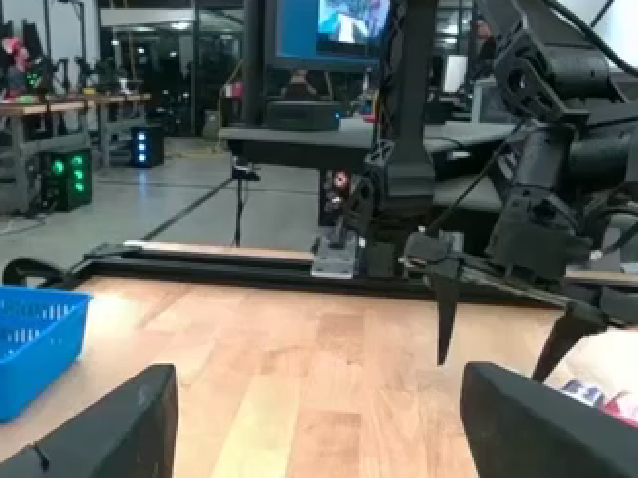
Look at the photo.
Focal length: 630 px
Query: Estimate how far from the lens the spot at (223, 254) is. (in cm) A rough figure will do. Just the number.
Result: 84
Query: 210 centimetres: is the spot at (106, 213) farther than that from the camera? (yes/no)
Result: Yes.
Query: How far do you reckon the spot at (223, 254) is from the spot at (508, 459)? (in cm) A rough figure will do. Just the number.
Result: 77
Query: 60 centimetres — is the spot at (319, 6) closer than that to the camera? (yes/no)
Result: No.
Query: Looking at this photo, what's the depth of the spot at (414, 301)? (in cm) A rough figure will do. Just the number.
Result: 75
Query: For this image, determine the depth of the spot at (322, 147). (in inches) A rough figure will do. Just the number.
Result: 45
